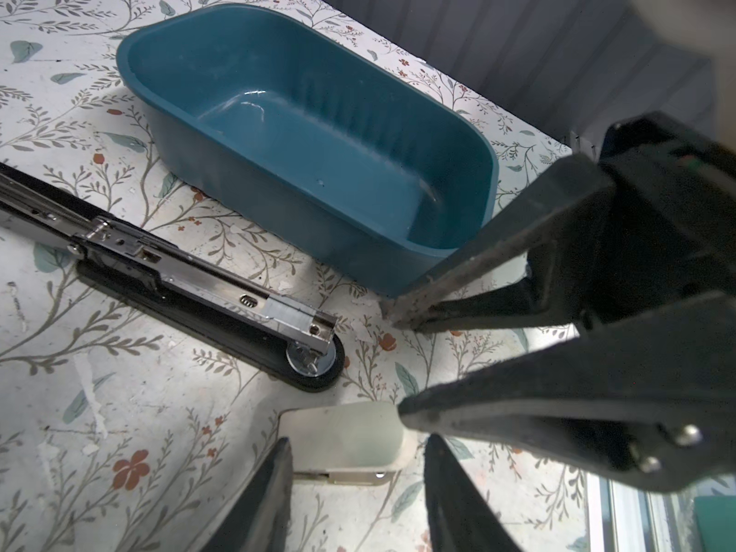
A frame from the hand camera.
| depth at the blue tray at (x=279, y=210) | 18.8 centimetres |
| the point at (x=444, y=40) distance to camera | 50.8 centimetres |
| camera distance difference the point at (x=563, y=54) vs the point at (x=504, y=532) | 40.2 centimetres |
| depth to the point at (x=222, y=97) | 26.5 centimetres |
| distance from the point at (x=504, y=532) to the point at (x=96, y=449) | 16.4 centimetres |
